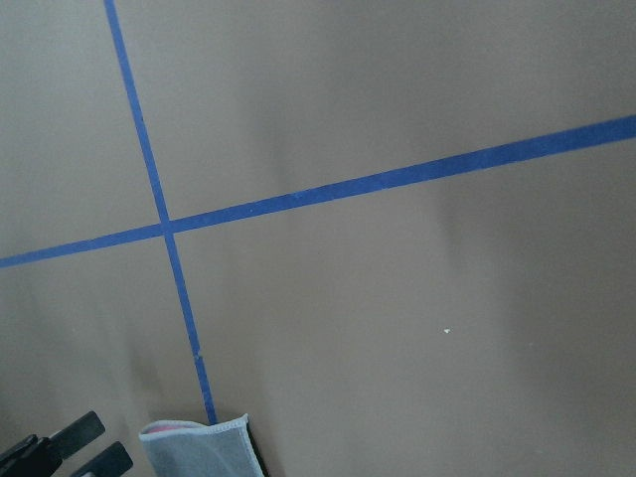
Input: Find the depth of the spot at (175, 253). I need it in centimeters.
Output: 36.1 cm
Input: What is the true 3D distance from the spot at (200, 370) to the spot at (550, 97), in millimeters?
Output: 312 mm
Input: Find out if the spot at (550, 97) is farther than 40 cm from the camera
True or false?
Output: false
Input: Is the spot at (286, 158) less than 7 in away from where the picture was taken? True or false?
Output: false
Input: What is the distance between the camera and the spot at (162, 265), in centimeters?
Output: 37.0 cm
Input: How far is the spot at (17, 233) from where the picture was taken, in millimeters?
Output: 464 mm
